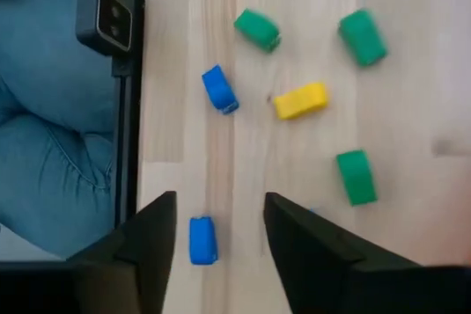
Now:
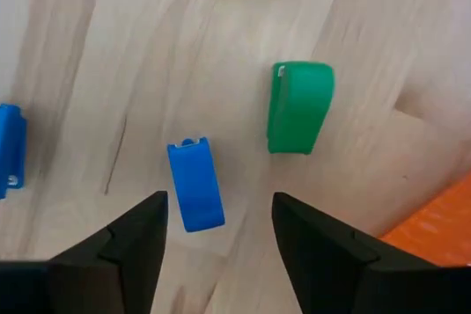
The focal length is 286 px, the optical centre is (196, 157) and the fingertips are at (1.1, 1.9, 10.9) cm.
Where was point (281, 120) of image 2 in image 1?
[347, 186]
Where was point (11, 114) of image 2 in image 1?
[208, 222]
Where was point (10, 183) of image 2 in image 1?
[213, 258]
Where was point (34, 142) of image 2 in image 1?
[220, 233]
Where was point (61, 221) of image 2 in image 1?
[241, 276]
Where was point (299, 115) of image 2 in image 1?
[356, 181]
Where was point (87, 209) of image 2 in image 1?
[254, 266]
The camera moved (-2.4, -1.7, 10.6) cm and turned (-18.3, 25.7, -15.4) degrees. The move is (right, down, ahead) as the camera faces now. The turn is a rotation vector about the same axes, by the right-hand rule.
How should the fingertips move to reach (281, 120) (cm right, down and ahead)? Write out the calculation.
Same point in image 1: (347, 186)
Lens distortion: small
Without the rotation = (347, 186) rotated by (18.3, -25.7, 15.4) degrees = (208, 114)
Parallax in x = 208 - 281 = -73 px
Pixels from centre = 208 - 196 = 12 px
Depth = (focal length · move right - pixels from centre · move ahead) / parallax = (286 · (-2.4) - 12 · 10.6) / (-73) = (-686.4 - 127.2) / (-73) = -813.6 / (-73) = 11.1 cm
Right of the camera = (x - centre x) · depth / focal length = (281 - 196) · 11.1 / 286 = 3.3 cm
Down from the camera = (y - centre y) · depth / focal length = (120 - 157) · 11.1 / 286 = -1.4 cm
From the fingertips = (right, down, depth) - fingertips = (3.3, -1.4, 11.1) - (1.1, 1.9, 10.9) = (2.2, -3.3, 0.2) cm
Would the fingertips close on that exact spot? no
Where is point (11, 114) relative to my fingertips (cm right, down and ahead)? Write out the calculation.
Same point in image 1: (208, 222)
Lens distortion: small
Without the rotation = (208, 222) rotated by (18.3, -25.7, 15.4) degrees = (68, 113)
Parallax in x = 68 - 11 = 57 px
Pixels from centre = 68 - 196 = -128 px
Depth = (focal length · move right - pixels from centre · move ahead) / parallax = (286 · (-2.4) - (-128) · 10.6) / 57 = (-686.4 - (-1356.8)) / 57 = 670.4 / 57 = 11.8 cm
Right of the camera = (x - centre x) · depth / focal length = (11 - 196) · 11.8 / 286 = -7.6 cm
Down from the camera = (y - centre y) · depth / focal length = (114 - 157) · 11.8 / 286 = -1.8 cm
From the fingertips = (right, down, depth) - fingertips = (-7.6, -1.8, 11.8) - (1.1, 1.9, 10.9) = (-8.7, -3.7, 0.9) cm
Would the fingertips close on that exact spot? no
